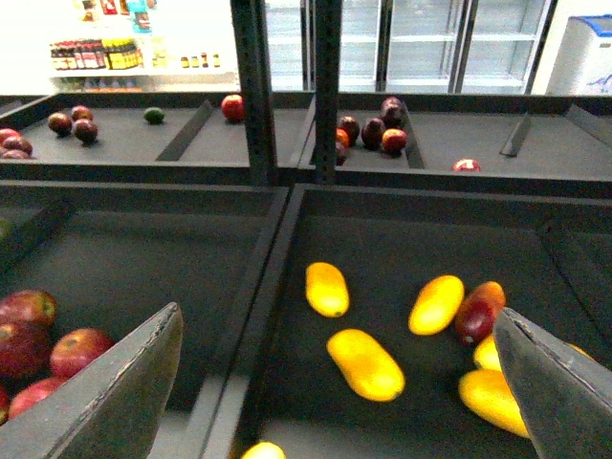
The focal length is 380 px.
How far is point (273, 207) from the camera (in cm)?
80.1
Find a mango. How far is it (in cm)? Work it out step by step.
Position in the image: (441, 296)
Edges: (418, 296), (454, 314)
Size in pixels = sqrt((454 - 418)^2 + (314 - 296)^2) = 40 px
Actual size: about 5.8 cm
Depth = focal length * actual size / size in pixels = 380 * 5.8 / 40 = 55.1 cm
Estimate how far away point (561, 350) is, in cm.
8.0
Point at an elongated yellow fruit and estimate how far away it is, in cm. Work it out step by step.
Position in the image: (370, 372)
Edges: (337, 334), (394, 398)
Size in pixels = sqrt((394 - 337)^2 + (398 - 334)^2) = 86 px
Actual size: about 11.0 cm
Depth = focal length * actual size / size in pixels = 380 * 11.0 / 86 = 48.6 cm
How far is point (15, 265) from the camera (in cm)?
77.0
